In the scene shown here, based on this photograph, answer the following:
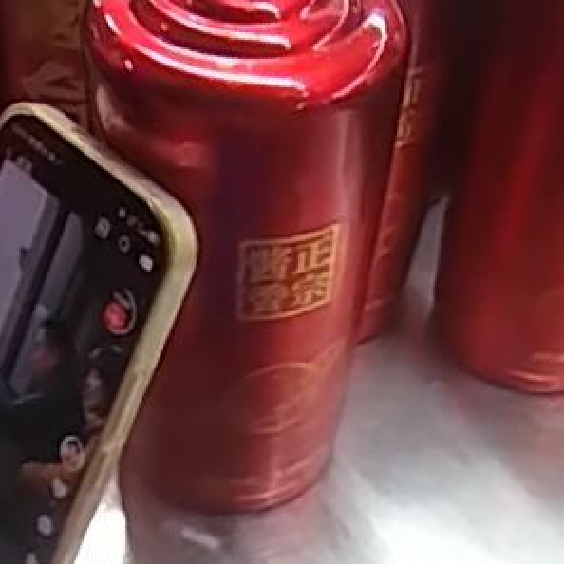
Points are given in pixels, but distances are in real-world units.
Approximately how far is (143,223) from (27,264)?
0.154 ft

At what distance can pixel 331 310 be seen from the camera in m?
0.313

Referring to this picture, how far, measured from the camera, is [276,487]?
0.365 m

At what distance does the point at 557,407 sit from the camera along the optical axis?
1.358 ft

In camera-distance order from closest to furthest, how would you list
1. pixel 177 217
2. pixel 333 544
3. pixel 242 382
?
pixel 177 217
pixel 242 382
pixel 333 544

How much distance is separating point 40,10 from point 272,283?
0.146 m

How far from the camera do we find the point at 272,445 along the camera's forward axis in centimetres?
34.7

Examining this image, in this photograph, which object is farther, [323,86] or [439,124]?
[439,124]

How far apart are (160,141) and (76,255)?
3.7cm

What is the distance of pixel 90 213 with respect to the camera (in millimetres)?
277

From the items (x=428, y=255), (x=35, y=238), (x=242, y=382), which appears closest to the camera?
(x=35, y=238)

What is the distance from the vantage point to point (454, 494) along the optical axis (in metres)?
0.382

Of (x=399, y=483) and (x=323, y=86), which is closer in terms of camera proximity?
(x=323, y=86)

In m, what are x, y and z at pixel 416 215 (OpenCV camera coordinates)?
(0.050, -0.025, 0.406)

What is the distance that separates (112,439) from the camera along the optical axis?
0.918ft

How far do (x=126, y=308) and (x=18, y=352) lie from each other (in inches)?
1.76

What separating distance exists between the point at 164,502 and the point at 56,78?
0.154 meters

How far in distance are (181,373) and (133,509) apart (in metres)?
0.070

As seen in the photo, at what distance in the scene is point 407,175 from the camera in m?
0.384

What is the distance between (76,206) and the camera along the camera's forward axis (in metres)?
0.280

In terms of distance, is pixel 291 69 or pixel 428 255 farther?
pixel 428 255

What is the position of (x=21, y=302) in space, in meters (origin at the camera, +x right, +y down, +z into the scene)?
(-0.072, 0.006, 0.296)

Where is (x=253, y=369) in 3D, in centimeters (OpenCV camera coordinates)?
(-0.8, 2.6, 31.9)
